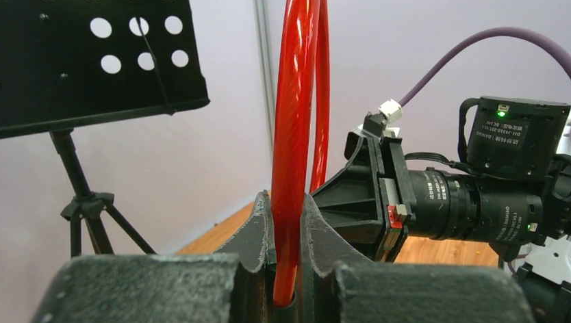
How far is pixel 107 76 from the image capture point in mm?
381

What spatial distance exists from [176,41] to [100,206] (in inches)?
10.19

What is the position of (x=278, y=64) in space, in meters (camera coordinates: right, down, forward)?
(-0.023, -0.312, 0.959)

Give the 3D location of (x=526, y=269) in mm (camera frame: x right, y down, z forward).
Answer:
(359, 161, 427)

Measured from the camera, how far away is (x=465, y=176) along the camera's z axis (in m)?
0.237

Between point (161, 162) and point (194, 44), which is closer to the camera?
point (194, 44)

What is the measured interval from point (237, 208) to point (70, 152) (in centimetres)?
61.2

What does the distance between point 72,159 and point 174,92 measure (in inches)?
6.71

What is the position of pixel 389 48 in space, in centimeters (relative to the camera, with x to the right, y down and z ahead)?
(26.0, -28.4, 73.7)

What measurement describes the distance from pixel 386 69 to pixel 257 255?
77.9cm

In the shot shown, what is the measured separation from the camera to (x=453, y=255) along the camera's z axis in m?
0.680

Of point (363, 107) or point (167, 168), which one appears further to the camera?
point (363, 107)

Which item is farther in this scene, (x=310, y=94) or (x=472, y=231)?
(x=472, y=231)

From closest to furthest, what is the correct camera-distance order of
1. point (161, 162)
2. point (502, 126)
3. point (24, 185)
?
1. point (502, 126)
2. point (24, 185)
3. point (161, 162)

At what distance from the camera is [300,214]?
0.110m

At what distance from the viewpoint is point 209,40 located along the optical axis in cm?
80.6

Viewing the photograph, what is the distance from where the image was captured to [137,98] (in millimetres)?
400

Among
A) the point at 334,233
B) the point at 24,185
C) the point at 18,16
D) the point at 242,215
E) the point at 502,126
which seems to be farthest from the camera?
the point at 242,215

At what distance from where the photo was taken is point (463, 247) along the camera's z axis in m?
0.702

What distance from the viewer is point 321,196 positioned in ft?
0.772

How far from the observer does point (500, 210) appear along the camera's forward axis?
21.9 centimetres

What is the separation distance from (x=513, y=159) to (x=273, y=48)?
2.786ft

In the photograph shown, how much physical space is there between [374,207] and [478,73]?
605mm
